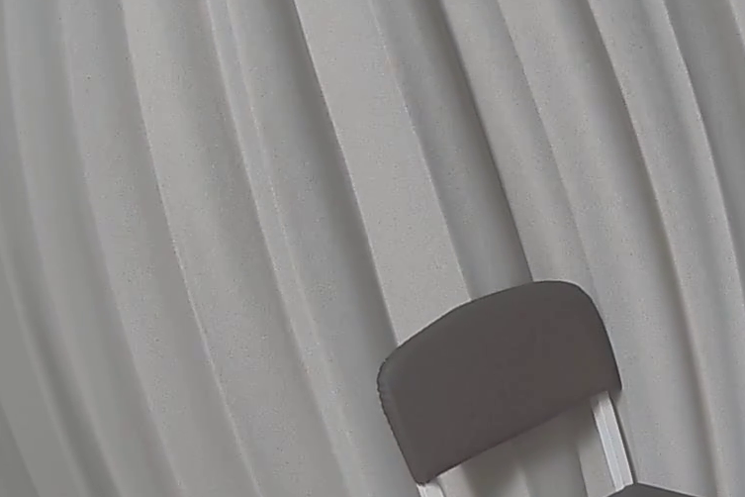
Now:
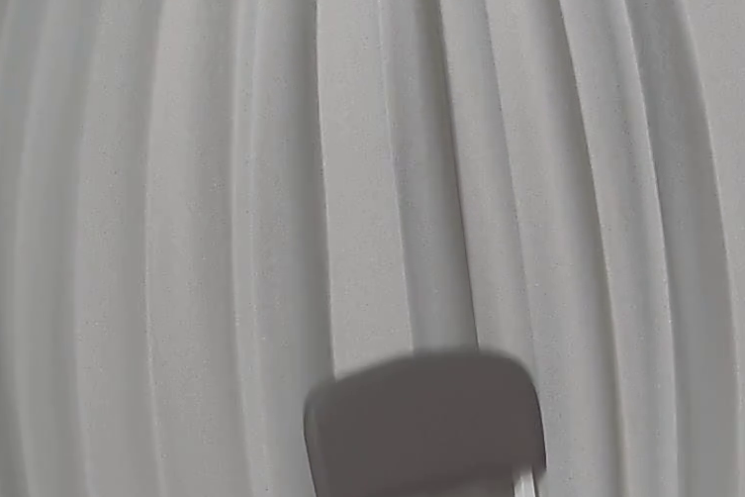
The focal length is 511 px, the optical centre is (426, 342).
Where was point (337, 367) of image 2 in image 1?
[397, 330]
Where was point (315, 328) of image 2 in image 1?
[365, 293]
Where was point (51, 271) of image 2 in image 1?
[90, 298]
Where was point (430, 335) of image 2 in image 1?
[483, 278]
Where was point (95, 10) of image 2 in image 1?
[56, 27]
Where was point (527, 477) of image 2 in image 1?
[605, 401]
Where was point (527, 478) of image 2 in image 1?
[605, 402]
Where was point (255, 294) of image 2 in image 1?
[298, 276]
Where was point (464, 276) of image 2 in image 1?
[504, 210]
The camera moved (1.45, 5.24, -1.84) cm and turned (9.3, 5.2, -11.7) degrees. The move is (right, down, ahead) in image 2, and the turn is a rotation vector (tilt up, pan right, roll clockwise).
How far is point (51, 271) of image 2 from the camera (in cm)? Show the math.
In image 1: (90, 298)
Lens distortion: too large to triangulate
Estimated depth ~ 88.9 cm
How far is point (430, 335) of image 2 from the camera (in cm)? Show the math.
In image 1: (483, 278)
Lens distortion: small
Corrected for the turn = (483, 278) rotated by (-9.3, -5.2, 11.7) degrees = (440, 369)
Disparity in y = 369 - 335 = 34 px
Pixels from centre = 369 - 342 = 27 px
Depth = (focal length * move down - pixels from centre * move ahead) / disparity = (511 * 5.24 - 27 * (-1.84)) / 34 = (2677.64 - (-49.68)) / 34 = 2727.32 / 34 = 80.2 cm
